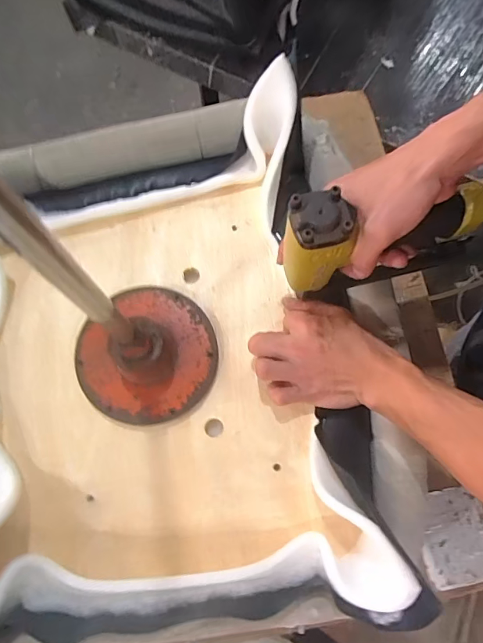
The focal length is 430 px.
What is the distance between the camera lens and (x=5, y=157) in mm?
518

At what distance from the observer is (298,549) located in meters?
0.37

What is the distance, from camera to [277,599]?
0.35 meters

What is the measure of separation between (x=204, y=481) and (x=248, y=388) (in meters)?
0.10

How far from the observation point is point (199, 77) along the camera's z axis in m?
1.05

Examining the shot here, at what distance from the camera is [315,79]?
1004 mm

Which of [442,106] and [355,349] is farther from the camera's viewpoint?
[442,106]

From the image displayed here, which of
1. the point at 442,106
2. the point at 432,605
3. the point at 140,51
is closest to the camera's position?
the point at 432,605

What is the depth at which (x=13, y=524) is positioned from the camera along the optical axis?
15.66 inches

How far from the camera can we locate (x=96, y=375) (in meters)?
0.44

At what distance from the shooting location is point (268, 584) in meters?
0.36

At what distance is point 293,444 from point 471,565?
234 millimetres

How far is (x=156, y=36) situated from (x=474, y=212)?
0.92m

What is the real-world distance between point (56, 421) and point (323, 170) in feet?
1.30

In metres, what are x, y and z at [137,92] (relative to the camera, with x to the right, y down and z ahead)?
(-0.424, -0.905, 1.893)

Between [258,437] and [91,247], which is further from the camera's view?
[91,247]

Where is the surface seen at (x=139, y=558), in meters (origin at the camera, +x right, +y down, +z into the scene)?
(-0.103, 0.242, 0.403)

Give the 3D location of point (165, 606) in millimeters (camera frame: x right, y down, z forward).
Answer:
(-68, 257, 353)

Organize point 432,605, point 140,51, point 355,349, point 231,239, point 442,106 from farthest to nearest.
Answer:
point 140,51
point 442,106
point 231,239
point 355,349
point 432,605

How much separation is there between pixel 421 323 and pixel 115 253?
14.28 inches

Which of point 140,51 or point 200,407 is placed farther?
point 140,51

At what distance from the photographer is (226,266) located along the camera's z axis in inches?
19.31

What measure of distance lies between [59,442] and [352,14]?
110.5cm
